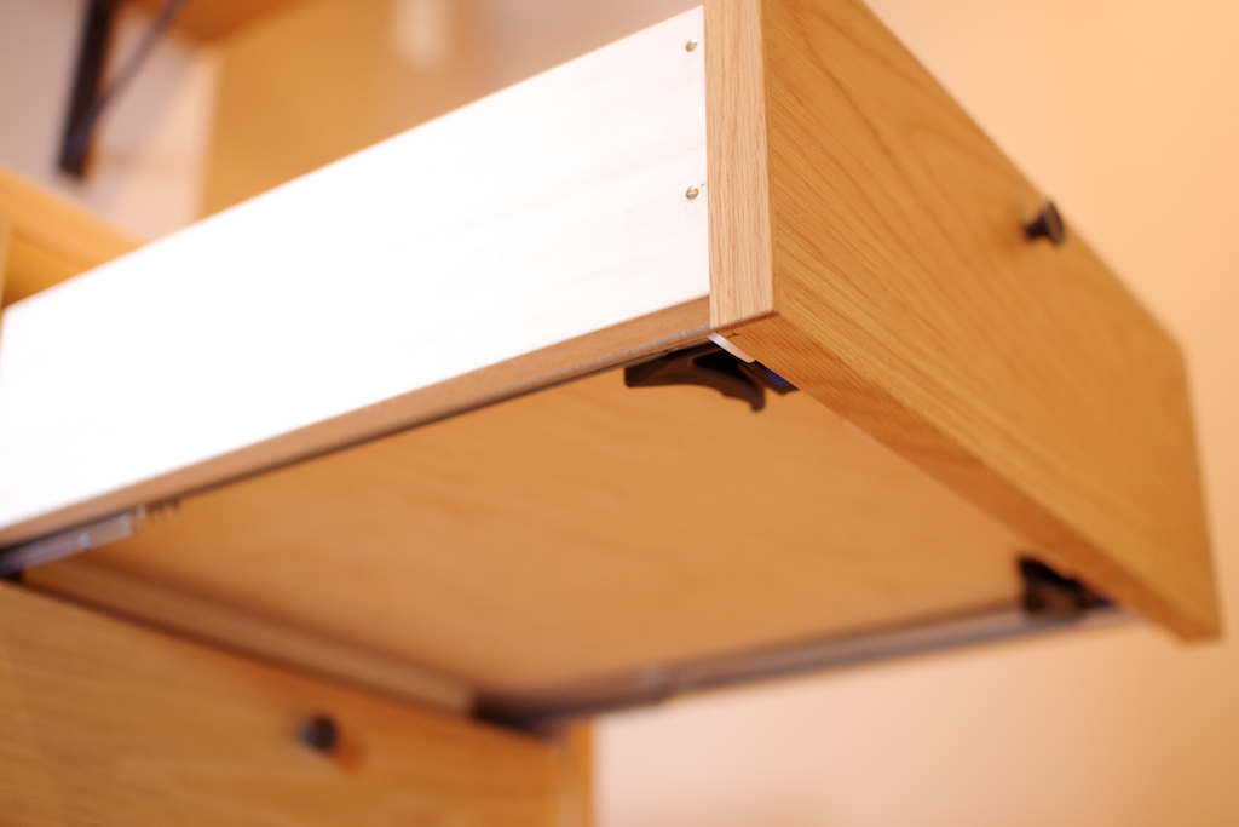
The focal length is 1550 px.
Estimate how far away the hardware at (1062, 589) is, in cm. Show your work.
Edge pixels: (1018, 560), (1110, 606)
True size ≈ 4.6 cm
Size in the image = sqrt((1110 - 1018)^2 + (606 - 560)^2) = 103 px
Distance from the camera = focal length * true size / size in the image = 1550 * 4.6 / 103 = 69.2 cm
